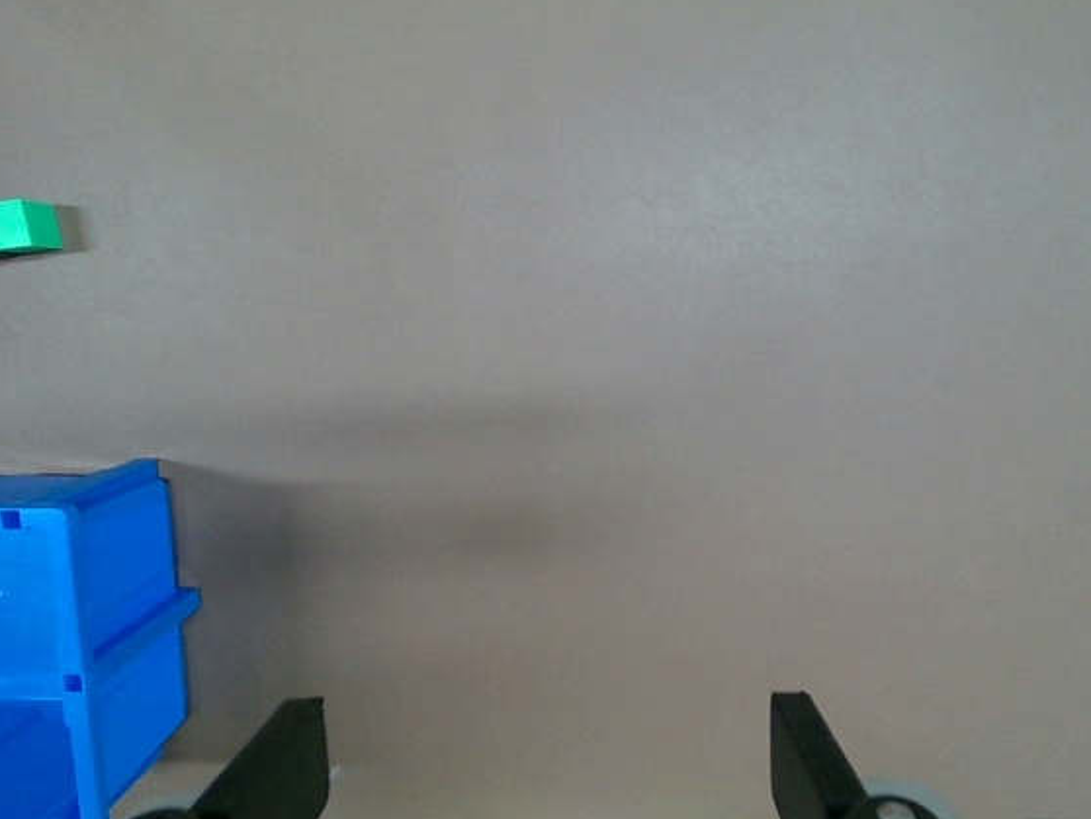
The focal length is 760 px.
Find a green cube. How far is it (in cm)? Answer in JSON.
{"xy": [18, 225], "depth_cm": 56.2}
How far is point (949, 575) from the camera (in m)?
0.634
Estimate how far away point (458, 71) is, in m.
0.569
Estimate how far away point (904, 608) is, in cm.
64.1
